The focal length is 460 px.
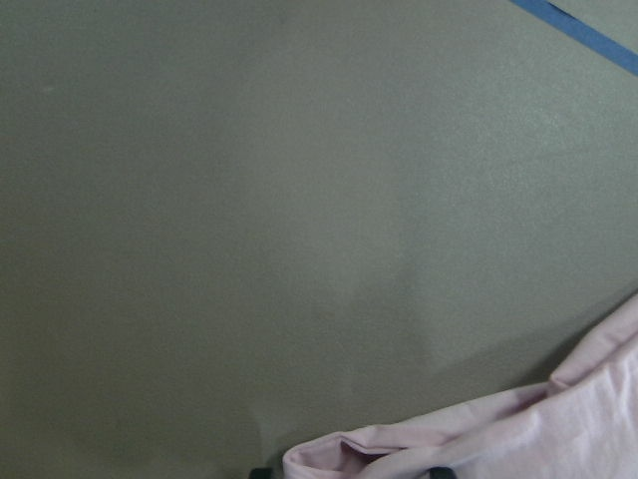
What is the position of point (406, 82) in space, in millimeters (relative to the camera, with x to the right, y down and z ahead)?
(36, -66, 193)

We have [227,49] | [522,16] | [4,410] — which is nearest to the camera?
[4,410]

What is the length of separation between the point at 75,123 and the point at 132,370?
0.093 meters

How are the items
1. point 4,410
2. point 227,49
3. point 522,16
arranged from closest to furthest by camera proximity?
point 4,410 < point 227,49 < point 522,16

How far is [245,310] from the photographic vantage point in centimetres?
17.1

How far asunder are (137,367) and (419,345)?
0.104 m

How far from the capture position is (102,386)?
16.0cm

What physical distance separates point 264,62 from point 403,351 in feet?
0.413

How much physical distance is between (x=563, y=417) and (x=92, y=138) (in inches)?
7.95

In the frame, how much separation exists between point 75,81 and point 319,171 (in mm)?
98

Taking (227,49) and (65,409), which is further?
(227,49)

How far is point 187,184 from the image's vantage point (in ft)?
0.572

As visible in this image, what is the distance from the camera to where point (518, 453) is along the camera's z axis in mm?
165

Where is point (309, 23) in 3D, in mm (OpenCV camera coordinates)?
(-4, -90, 190)

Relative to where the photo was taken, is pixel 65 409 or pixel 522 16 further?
pixel 522 16

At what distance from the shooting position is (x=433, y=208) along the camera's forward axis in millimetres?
187

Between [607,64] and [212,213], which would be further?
[607,64]

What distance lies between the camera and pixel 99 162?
171 mm

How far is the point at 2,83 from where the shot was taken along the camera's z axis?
17.0 cm

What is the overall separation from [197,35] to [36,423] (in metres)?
0.153

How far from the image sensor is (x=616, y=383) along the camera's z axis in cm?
17.6

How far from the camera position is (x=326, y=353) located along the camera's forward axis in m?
0.173

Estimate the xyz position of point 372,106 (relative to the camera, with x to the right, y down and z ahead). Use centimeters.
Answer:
(2.2, -5.5, 18.9)
